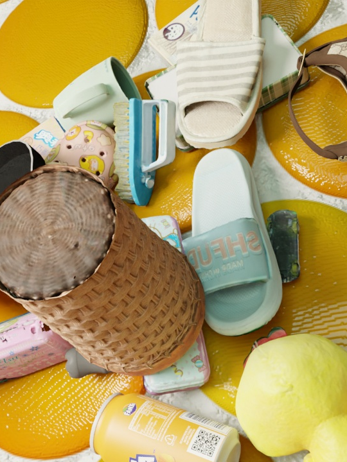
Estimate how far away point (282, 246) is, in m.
0.679
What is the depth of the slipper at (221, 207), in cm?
68.1
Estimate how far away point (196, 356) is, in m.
0.664
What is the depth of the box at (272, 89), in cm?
79.9
